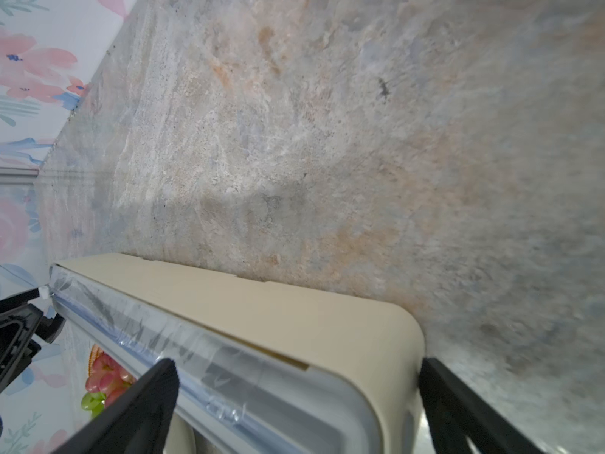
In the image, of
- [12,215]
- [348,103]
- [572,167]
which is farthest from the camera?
[12,215]

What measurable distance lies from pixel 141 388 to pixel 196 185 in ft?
0.513

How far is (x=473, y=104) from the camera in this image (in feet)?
0.315

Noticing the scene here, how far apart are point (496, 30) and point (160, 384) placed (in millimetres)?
163

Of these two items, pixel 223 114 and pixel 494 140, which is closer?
pixel 494 140

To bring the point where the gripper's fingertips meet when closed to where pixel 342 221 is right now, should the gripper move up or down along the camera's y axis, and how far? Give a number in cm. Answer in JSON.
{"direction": "up", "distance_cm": 5.3}

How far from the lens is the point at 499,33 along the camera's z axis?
0.297 ft

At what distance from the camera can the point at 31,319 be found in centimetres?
23.4

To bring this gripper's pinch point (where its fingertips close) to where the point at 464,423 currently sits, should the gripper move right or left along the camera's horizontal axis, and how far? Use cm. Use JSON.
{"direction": "right", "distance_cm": 4.4}

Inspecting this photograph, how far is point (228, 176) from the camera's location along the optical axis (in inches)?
7.23

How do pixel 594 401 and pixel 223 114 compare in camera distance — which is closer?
pixel 594 401

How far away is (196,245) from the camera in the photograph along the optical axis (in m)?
0.215

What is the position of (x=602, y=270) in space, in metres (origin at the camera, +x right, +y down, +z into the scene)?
(0.094, 0.013, 0.080)

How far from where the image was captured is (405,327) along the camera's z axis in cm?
10.5

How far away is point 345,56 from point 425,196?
7.5 cm

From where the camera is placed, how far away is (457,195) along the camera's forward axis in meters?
0.101

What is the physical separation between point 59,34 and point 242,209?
32.7 centimetres

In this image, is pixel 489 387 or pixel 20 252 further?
pixel 20 252

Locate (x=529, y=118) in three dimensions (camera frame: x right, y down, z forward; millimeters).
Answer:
(78, -35, 87)

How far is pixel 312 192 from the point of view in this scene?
14.1 cm

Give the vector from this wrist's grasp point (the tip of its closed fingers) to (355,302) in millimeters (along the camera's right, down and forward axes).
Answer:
(25, -17, 27)

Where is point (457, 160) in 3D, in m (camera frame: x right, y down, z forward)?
(0.061, -0.024, 0.100)

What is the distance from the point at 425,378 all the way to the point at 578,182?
0.256 feet

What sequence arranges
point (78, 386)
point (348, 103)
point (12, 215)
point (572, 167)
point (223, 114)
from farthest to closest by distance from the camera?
point (12, 215) → point (78, 386) → point (223, 114) → point (348, 103) → point (572, 167)

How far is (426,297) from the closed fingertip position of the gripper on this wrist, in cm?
5.9

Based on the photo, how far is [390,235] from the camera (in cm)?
11.8

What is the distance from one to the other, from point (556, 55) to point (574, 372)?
98 mm
